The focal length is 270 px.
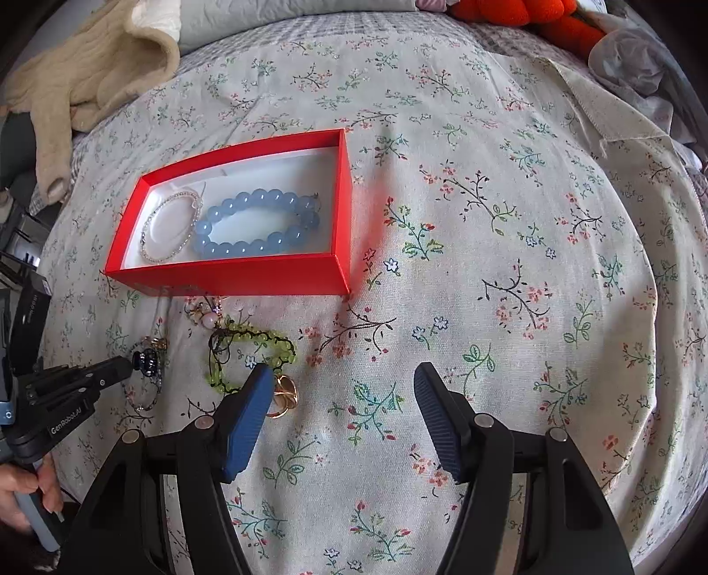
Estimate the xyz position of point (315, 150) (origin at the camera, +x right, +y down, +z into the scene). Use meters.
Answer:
(-0.021, -0.099, 0.162)

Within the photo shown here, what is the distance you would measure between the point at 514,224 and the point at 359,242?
0.119 m

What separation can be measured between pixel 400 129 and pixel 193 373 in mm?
264

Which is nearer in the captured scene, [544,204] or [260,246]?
[260,246]

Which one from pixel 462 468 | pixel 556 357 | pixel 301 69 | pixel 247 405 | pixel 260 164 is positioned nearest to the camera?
pixel 462 468

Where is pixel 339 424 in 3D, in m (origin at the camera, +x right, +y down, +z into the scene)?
(-0.004, 0.074, 0.149)

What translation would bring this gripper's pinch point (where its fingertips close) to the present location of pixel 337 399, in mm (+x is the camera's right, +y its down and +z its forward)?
(-6, 23, 24)

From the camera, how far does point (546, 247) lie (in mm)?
160

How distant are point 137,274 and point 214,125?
10.87 inches

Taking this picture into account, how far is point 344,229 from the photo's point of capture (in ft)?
0.492

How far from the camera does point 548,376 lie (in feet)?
0.444

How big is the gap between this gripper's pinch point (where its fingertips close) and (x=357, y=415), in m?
0.037

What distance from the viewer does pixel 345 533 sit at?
4.76 inches

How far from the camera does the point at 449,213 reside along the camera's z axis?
0.180 m

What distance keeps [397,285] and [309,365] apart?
7.4 centimetres

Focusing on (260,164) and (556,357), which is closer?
(556,357)

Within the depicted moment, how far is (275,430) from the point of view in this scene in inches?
5.99

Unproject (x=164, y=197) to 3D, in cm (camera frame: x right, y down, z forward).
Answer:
(-15.6, -8.7, 18.4)

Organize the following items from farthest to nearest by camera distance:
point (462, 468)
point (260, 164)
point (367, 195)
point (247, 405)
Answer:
point (367, 195)
point (260, 164)
point (247, 405)
point (462, 468)

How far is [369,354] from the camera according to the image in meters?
0.157

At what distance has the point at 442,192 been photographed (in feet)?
0.614

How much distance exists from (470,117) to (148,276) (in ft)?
1.068

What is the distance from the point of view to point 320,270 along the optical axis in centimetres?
13.8

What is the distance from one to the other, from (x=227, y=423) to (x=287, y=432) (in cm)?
8.8

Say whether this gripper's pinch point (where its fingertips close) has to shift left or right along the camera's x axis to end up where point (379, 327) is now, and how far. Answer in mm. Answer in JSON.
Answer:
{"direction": "right", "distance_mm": 19}

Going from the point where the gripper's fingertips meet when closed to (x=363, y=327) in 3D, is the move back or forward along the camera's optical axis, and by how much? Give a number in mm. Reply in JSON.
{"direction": "forward", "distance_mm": 34}

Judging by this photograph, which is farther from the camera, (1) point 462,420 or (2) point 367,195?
(2) point 367,195
